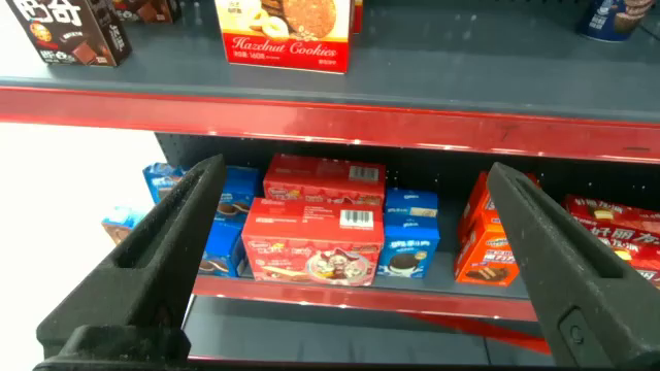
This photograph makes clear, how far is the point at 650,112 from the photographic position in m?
0.337

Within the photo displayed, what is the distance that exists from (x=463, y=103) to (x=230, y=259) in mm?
473

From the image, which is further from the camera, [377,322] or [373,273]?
[377,322]

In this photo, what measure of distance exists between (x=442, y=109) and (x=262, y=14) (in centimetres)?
22.2

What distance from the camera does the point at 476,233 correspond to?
0.594 m

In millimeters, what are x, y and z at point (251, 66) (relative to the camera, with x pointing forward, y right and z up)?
(405, -91, 153)

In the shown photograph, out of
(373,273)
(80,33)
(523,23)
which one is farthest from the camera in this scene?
(373,273)

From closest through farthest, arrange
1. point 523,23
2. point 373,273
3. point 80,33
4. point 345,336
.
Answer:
point 80,33
point 523,23
point 373,273
point 345,336

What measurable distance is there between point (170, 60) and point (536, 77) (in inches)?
17.08

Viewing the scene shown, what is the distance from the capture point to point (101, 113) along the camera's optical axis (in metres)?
0.385

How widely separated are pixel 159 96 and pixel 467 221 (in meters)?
0.568

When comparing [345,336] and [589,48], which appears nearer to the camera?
[589,48]

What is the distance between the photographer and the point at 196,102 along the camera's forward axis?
37.0cm

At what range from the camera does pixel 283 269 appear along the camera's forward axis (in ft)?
2.037

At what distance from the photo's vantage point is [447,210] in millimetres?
759

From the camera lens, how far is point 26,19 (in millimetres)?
364

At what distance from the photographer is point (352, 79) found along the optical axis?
383 mm

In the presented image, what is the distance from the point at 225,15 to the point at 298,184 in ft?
1.066

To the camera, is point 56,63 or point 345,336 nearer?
point 56,63

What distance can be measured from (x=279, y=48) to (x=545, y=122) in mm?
297

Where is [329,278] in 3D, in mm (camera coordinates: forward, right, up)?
(632, 5, -160)

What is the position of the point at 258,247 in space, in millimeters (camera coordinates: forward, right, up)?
(582, -117, -94)

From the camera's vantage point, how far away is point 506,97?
13.99 inches
